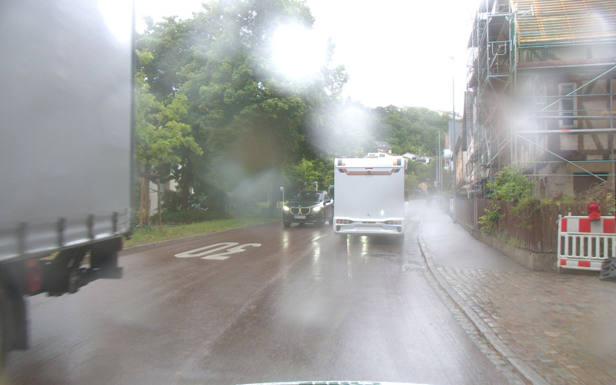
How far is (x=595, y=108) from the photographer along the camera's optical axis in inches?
692

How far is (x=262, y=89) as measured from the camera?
2449 cm

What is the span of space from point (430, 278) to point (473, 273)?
1.01 metres

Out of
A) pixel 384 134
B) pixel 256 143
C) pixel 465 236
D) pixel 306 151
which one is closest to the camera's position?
pixel 384 134

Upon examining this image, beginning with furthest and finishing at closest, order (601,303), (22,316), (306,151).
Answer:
(306,151), (601,303), (22,316)

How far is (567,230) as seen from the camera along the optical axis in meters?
9.78

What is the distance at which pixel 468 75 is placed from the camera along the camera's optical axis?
26.8m

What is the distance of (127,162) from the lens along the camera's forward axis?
5821 mm

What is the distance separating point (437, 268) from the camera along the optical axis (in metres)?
10.8

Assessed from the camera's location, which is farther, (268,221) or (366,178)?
(268,221)

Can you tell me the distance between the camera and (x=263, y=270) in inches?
413

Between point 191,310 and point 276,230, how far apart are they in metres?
14.7

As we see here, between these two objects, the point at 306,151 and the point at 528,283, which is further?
the point at 306,151

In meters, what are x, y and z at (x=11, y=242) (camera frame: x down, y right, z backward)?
(0.35, -2.12, -3.64)

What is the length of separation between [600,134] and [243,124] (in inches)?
557

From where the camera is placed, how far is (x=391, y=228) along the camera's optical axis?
618 inches

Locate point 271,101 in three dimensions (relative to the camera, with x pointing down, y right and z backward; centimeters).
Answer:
(-368, -182, -2271)

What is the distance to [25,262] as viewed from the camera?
381 cm

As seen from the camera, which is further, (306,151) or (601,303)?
(306,151)

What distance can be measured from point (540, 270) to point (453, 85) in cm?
1780

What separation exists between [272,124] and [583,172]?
13.0 m

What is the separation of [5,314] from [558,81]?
18.3 m

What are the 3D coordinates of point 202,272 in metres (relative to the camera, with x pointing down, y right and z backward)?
(1.53, -2.14, -10.01)
